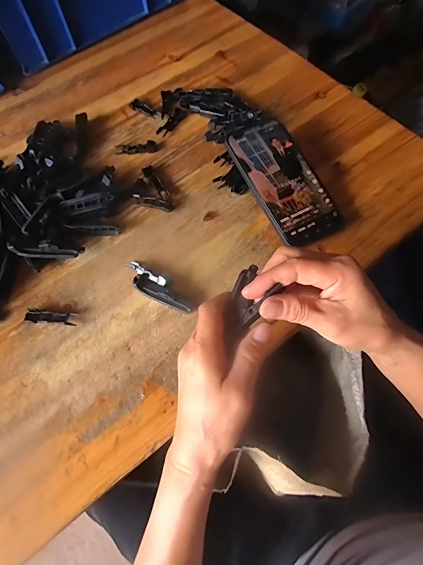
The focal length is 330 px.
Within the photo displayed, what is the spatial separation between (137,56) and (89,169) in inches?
9.99

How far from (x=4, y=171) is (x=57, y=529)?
1.347 ft

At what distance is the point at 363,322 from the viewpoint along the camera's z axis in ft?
0.80

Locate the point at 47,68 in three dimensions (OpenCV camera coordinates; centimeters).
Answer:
(-26.4, -34.5, 53.5)

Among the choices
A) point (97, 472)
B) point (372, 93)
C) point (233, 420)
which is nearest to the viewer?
point (233, 420)

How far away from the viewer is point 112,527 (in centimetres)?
36.5

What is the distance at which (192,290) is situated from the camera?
1.209 ft

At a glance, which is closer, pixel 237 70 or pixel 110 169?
pixel 110 169

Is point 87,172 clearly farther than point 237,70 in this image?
No

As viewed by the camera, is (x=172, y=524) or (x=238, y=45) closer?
(x=172, y=524)

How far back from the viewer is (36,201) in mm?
399

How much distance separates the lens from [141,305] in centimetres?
36.0

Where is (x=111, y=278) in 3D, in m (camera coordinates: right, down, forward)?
(-0.113, -0.004, 0.374)

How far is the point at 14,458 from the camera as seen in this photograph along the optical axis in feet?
0.99

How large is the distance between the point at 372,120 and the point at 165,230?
0.34 meters

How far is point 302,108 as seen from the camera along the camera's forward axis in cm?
47.3

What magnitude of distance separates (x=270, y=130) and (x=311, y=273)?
24.9cm

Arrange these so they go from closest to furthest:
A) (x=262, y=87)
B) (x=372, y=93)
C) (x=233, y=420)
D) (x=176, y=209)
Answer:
(x=233, y=420) < (x=176, y=209) < (x=262, y=87) < (x=372, y=93)

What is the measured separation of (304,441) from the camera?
0.46 meters

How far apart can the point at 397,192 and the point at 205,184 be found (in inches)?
9.34

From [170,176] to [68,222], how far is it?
0.459ft

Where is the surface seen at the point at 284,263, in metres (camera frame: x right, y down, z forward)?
(0.053, -0.013, 0.242)

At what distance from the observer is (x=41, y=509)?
11.13 inches
